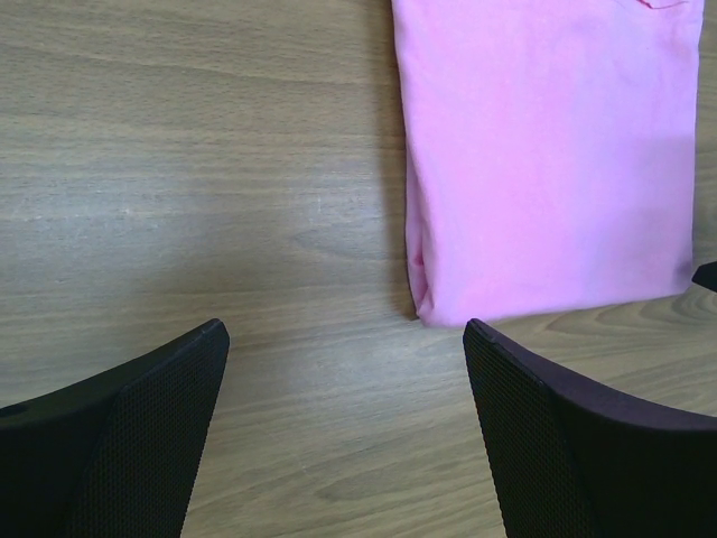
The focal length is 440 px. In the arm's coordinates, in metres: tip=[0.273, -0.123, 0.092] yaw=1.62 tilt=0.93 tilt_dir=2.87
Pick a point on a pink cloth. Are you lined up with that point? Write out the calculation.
Pink cloth: at (549, 109)
Where the gripper would land, going straight down: (289, 311)
Gap right in the image ≈ 0.155 m
Gap up in the image ≈ 0.117 m
Image right, in the arm's axes = (cos(yaw), sin(yaw)) = (cos(1.62), sin(1.62)) = (-0.049, 0.999)
Image up, in the arm's axes = (-sin(yaw), cos(yaw)) = (-0.999, -0.049)
Move = gap right × image right + gap up × image up = 0.155 × (-0.049, 0.999) + 0.117 × (-0.999, -0.049) = (-0.124, 0.149) m
Target = tip + move = (0.273, -0.123) + (-0.124, 0.149) = (0.149, 0.026) m
Distance to move = √((-0.124)² + 0.149²) = 0.194 m
Lined up (within 0.02 m)? 0.194 ≥ 0.02, so no
